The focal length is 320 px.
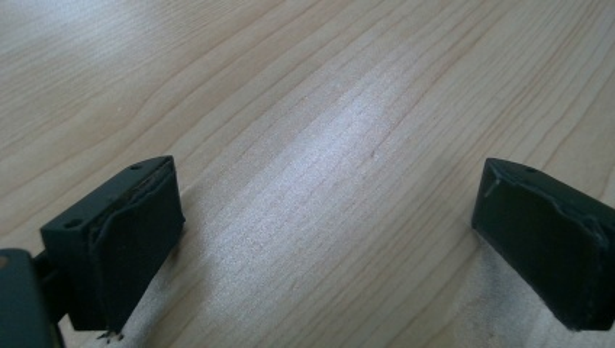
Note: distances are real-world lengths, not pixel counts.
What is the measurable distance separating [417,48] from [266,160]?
0.079 meters

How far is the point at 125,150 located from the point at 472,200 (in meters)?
0.120

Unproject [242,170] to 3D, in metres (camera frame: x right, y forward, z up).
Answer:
(-0.022, 0.108, 0.001)

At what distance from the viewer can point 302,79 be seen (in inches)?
4.84

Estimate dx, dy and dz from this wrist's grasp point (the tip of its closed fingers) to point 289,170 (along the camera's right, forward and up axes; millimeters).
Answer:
(-16, -4, 3)

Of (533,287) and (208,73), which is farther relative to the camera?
(208,73)

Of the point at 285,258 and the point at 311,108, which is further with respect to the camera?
the point at 311,108

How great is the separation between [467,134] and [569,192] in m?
0.051

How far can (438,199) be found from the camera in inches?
4.12

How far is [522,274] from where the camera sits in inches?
2.91

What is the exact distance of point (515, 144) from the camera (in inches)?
4.47

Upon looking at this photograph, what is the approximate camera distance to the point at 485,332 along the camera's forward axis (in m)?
0.089

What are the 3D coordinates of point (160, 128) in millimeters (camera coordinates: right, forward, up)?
(-53, 113, 17)

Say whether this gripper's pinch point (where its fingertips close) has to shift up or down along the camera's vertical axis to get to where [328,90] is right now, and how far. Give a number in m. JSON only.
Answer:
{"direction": "up", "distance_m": 0.034}

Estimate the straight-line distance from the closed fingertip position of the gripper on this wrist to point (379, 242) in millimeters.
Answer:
27

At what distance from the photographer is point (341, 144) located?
0.367 feet

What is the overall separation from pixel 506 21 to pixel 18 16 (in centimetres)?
21.0

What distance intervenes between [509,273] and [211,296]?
90 millimetres

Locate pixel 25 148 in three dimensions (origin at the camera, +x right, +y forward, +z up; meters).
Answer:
(-0.098, 0.108, 0.009)

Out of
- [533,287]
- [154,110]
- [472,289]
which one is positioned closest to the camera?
[533,287]

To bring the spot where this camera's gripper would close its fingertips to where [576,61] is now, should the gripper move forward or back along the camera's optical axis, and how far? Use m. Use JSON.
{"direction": "forward", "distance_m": 0.019}

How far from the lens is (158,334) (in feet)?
0.286

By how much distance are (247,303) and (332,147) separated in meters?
0.058

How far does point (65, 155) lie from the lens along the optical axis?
0.107 meters

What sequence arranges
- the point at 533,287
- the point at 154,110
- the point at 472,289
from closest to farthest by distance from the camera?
the point at 533,287, the point at 472,289, the point at 154,110

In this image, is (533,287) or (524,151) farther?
(524,151)

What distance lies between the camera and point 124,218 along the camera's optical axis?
65mm
